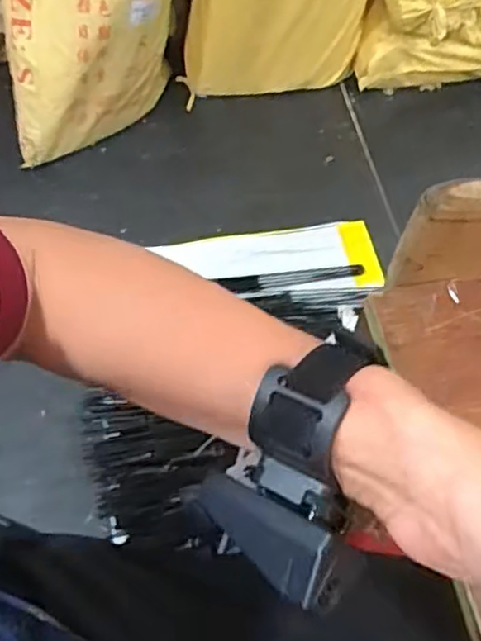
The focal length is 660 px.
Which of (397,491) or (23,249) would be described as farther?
(23,249)

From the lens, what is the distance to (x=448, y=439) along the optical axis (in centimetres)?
22.3

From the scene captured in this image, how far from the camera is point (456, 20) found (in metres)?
1.512

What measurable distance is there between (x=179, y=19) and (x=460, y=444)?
1.634m

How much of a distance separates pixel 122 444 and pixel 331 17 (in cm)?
106.1

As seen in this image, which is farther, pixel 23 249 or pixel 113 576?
pixel 113 576

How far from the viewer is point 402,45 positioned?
157.6cm

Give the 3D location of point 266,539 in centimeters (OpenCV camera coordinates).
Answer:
(1.0, 8.6, 26.0)

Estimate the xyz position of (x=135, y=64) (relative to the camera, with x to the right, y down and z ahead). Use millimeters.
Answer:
(-239, -587, 1474)

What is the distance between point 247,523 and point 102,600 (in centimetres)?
23.4

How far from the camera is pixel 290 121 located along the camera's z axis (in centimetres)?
162.8

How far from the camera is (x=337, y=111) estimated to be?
1.656 meters

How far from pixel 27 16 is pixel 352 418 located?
1.374 metres

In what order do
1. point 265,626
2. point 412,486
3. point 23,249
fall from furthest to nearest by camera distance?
point 265,626 → point 23,249 → point 412,486

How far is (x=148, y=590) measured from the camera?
0.461m

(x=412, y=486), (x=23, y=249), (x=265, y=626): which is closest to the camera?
(x=412, y=486)

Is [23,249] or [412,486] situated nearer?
[412,486]

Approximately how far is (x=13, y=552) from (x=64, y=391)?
29.37 inches

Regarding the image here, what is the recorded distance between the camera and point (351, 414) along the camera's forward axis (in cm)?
24.3

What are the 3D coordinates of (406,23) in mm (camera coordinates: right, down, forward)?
(386, -693, 1511)

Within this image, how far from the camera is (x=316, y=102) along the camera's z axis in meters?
1.674

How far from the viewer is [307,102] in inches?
66.18

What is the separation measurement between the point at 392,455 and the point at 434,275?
223 millimetres
